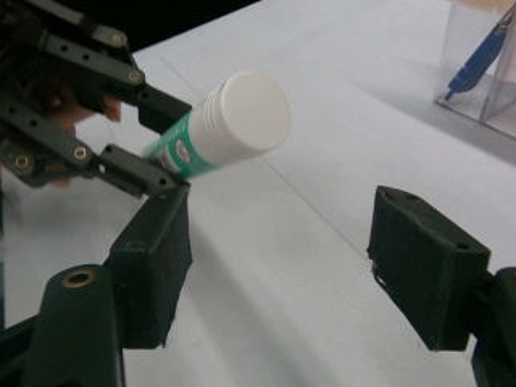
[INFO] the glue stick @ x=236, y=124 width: 25 mm
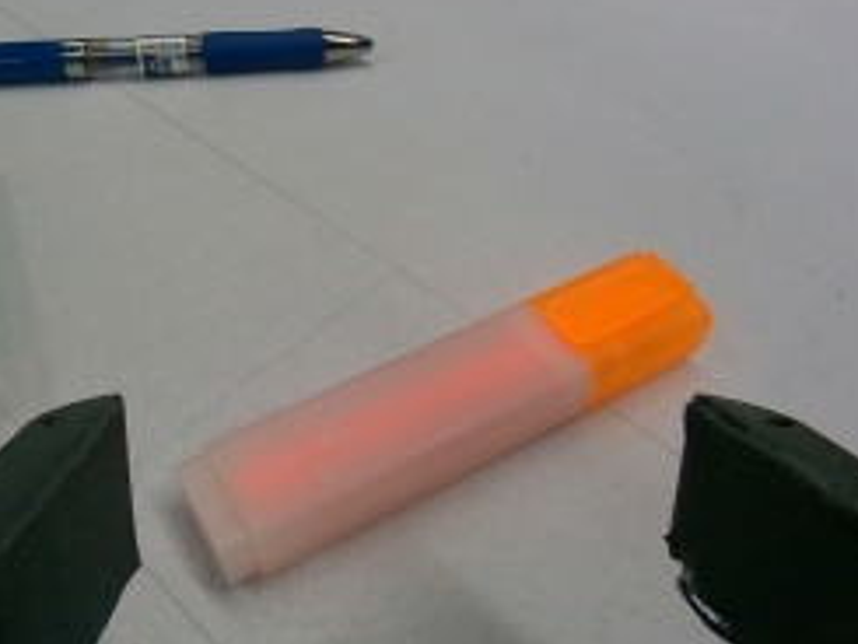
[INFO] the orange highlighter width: 26 mm
